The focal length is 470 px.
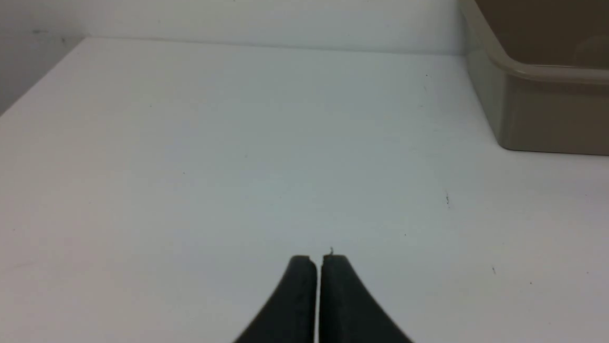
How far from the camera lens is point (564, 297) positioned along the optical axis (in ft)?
0.979

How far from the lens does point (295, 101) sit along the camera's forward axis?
18.48 inches

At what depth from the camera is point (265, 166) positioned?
1.267 ft

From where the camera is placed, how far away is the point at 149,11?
558mm

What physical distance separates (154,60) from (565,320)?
45.6cm

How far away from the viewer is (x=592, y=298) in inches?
11.76

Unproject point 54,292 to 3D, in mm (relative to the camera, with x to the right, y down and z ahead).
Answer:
(-148, 72, 283)

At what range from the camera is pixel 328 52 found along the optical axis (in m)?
0.564

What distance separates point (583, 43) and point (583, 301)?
344 millimetres

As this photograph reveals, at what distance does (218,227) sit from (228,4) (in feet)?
1.044

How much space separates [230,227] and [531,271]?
204 mm

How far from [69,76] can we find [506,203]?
1.424 ft

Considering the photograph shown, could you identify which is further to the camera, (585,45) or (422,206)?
(585,45)

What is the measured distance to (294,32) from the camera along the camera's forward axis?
22.29 inches

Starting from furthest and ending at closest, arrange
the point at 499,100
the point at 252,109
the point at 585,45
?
1. the point at 585,45
2. the point at 252,109
3. the point at 499,100

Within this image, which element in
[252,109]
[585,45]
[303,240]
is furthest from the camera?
[585,45]

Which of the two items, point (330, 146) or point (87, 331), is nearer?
point (87, 331)

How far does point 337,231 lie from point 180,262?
0.352 feet

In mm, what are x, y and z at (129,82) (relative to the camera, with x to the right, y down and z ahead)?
(-177, -90, 485)

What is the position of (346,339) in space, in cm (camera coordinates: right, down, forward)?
(0.7, 2.7, 7.7)

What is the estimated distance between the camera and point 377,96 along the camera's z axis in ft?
1.586

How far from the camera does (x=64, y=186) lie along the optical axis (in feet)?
1.172

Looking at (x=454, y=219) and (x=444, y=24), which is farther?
(x=444, y=24)
